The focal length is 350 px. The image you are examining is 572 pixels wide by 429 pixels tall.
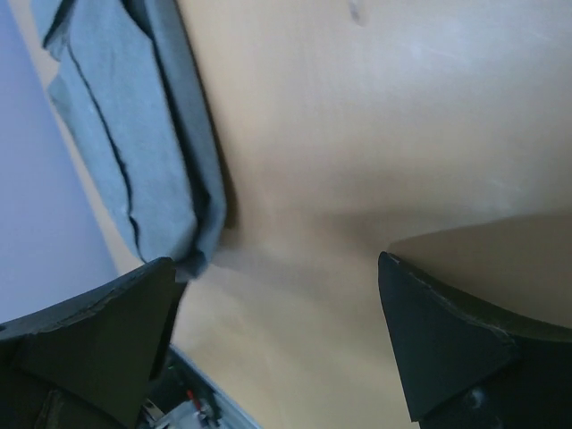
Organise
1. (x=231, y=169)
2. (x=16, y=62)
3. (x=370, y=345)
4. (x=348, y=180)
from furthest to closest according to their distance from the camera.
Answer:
(x=16, y=62) > (x=231, y=169) > (x=370, y=345) > (x=348, y=180)

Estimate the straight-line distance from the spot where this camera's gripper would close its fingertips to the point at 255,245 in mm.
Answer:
88

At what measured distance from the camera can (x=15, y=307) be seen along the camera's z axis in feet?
2.080

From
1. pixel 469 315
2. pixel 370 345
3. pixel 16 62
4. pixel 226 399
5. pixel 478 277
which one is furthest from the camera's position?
pixel 16 62

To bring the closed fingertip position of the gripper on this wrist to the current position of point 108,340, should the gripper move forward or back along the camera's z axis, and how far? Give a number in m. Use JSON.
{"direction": "back", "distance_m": 0.055}

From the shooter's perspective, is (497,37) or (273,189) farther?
(273,189)

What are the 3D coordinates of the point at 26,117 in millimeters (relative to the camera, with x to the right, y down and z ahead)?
(-454, -173, 606)

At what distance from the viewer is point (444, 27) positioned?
0.331ft

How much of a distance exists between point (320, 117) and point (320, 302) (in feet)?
0.341

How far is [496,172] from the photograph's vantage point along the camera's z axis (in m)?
0.104

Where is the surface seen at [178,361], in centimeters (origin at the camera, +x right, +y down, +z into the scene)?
(-16.4, 21.7, 52.7)

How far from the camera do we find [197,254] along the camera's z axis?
0.241 meters

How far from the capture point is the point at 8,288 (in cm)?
62.4

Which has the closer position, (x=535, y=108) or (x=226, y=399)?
(x=535, y=108)

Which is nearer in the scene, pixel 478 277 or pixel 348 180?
pixel 478 277

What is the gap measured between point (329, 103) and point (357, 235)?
58mm

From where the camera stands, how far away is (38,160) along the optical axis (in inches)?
24.61

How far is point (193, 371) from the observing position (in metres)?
0.502

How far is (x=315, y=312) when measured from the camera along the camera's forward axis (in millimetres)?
208

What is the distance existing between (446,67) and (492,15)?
0.017 m

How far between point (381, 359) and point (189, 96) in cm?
17.3

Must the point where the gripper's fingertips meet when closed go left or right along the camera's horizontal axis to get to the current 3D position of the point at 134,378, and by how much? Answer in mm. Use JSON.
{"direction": "left", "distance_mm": 43}

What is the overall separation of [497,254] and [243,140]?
139mm

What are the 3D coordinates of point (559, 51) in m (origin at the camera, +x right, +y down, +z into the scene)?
(0.065, -0.040, 0.084)

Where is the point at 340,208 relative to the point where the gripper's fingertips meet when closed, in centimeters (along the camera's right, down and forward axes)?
(2.9, -2.3, 1.1)

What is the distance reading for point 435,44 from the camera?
104 mm

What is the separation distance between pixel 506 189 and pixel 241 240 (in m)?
0.175
